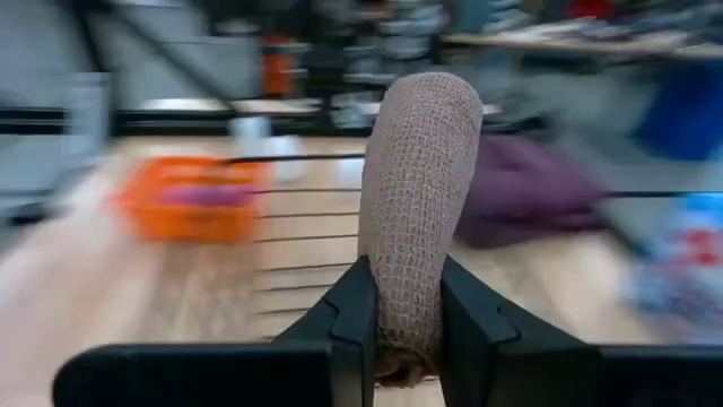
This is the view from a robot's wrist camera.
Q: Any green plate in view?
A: no
Q: I'd like to know the distance between the tan bandage roll seen at 417,204 and pixel 664,88. Report lengths in centimeters. If something is missing from the image, reply n/a.
A: approximately 333 centimeters
